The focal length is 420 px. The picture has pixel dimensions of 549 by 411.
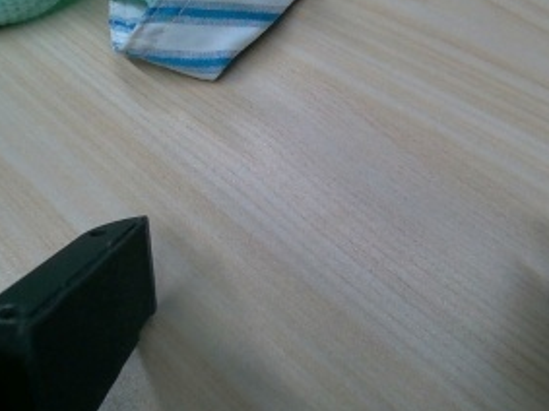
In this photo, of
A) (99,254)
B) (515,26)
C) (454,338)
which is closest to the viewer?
(99,254)

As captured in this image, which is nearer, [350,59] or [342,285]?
[342,285]

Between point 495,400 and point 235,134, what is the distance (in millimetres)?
91

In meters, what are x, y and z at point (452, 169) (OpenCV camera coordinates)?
(0.048, -0.010, 0.110)

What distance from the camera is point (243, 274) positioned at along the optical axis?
10.2 cm

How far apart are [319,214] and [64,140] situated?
0.075m

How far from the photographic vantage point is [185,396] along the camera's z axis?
9.1cm

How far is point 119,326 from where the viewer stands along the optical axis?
6.6 centimetres

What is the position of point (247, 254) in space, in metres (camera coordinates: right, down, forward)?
(-0.006, 0.012, 0.104)

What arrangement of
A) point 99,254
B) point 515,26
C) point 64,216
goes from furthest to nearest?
point 515,26 → point 64,216 → point 99,254

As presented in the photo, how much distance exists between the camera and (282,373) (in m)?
0.091

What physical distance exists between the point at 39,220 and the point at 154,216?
29 mm

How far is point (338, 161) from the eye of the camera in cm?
11.4

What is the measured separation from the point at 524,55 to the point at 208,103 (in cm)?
10.0

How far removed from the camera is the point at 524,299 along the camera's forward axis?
93 millimetres

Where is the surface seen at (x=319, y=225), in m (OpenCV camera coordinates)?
(0.011, 0.005, 0.106)

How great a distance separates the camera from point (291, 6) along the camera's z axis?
143 millimetres

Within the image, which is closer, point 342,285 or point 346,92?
point 342,285

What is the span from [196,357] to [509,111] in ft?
0.353

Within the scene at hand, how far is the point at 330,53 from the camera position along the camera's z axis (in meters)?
0.132

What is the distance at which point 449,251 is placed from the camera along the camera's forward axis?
0.100 m

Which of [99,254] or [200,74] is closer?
[99,254]

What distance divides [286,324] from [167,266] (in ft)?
0.105
